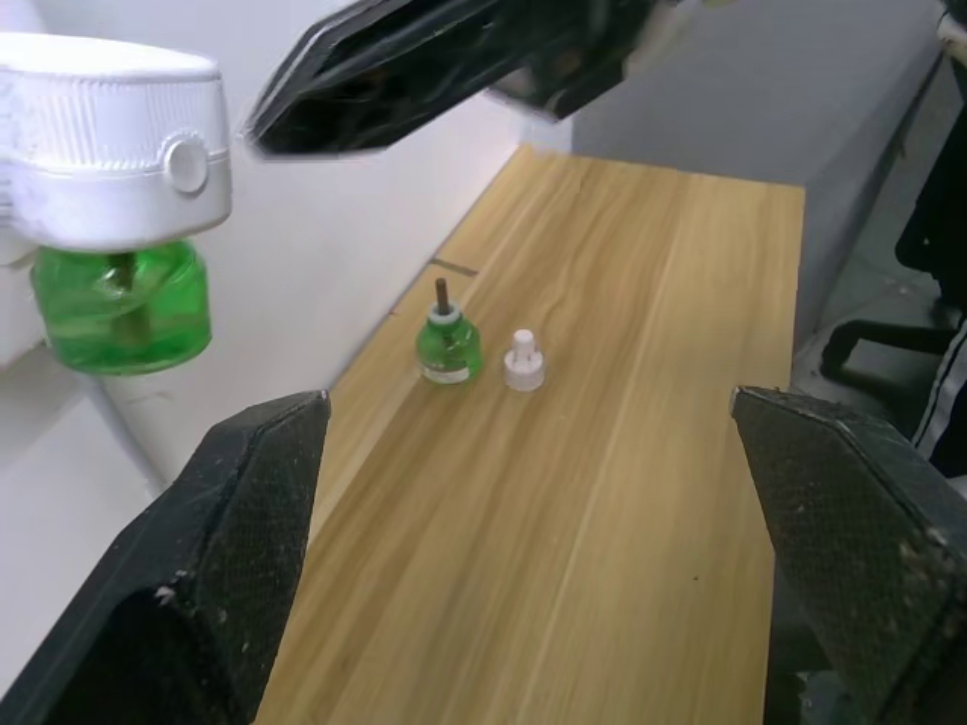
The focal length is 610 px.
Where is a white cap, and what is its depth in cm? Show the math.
Pixel: (523, 363)
Edge pixels: (505, 360), (543, 360)
Apparent size = 543 − 505 = 38 px
True size ≈ 2.6 cm
Depth = focal length × true size / apparent size = 610 × 2.6 / 38 = 41.7 cm
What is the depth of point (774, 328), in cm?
43.9
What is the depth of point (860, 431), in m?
0.075
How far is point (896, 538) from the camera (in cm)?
6.4
